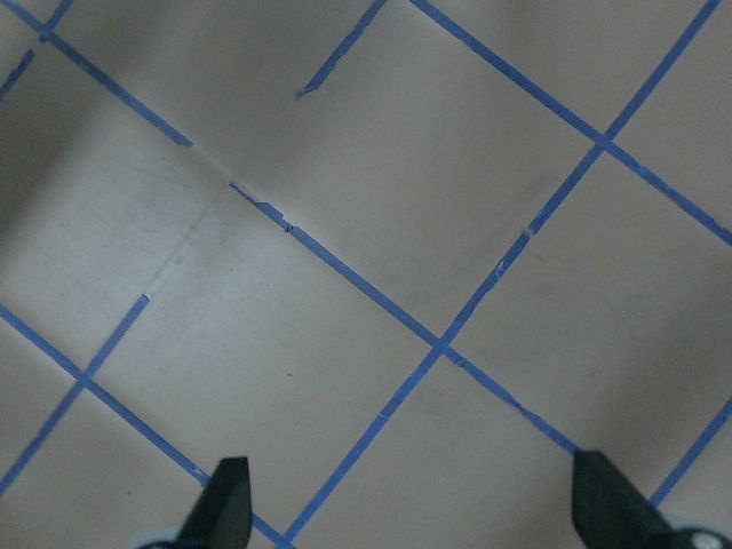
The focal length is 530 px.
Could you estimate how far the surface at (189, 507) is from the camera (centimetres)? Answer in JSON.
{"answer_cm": 50.9}
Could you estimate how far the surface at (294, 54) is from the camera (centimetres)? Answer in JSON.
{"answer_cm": 50.3}
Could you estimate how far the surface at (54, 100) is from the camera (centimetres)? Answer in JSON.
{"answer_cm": 51.7}
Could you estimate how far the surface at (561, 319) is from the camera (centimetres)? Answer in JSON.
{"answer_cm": 48.8}
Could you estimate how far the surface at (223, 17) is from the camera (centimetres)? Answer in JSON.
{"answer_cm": 50.7}
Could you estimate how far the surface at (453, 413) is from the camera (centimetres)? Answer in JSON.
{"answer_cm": 49.4}
